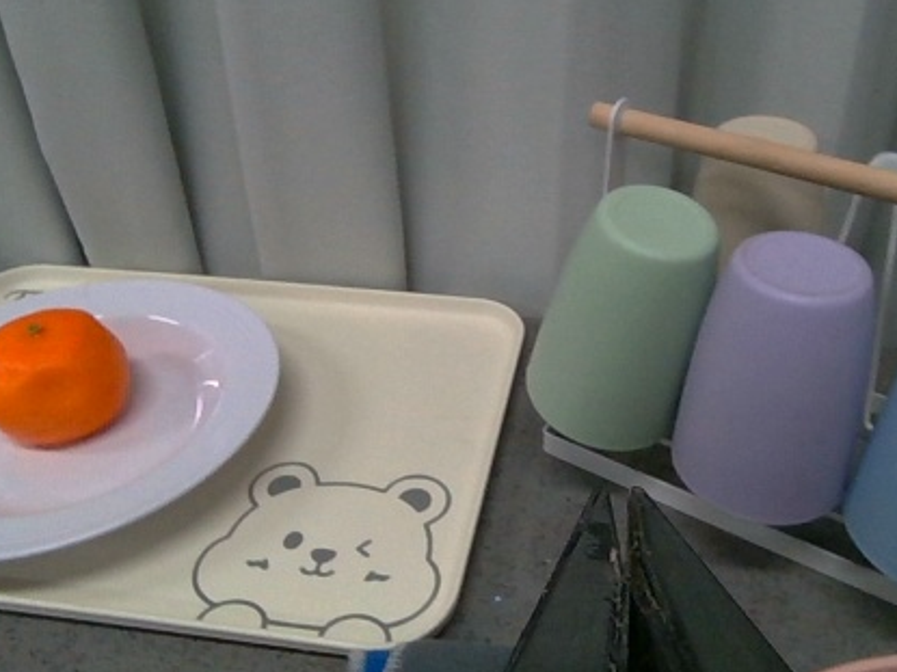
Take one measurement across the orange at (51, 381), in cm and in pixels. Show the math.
Real size ≈ 7.3 cm
Edges: (29, 314), (72, 441)
Size in the image = sqrt((72 - 29)^2 + (441 - 314)^2) = 134 px
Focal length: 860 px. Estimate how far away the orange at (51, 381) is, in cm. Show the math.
Depth = focal length * real size / size in the image = 860 * 7.3 / 134 = 46.9 cm
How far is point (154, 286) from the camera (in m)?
0.557
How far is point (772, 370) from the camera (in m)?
0.326
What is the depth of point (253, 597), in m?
0.392
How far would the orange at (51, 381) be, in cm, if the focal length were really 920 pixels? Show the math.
Depth = focal length * real size / size in the image = 920 * 7.3 / 134 = 50.1 cm
